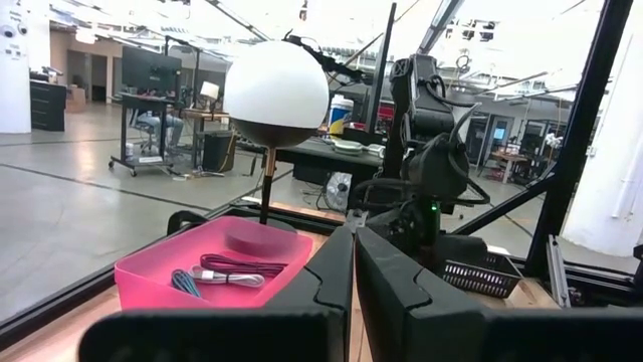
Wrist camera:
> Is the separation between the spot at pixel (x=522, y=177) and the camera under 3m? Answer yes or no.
no
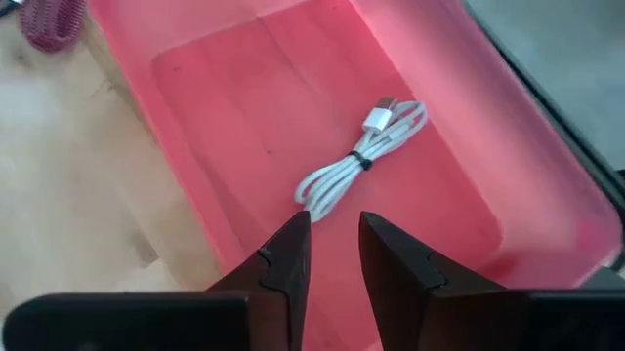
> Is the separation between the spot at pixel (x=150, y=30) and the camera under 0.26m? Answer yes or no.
yes
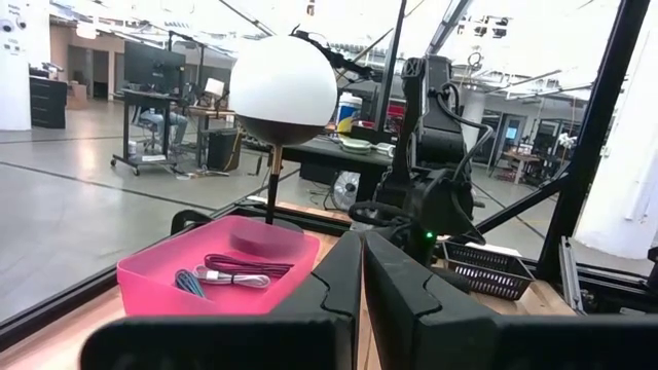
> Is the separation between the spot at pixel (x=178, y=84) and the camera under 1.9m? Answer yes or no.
no
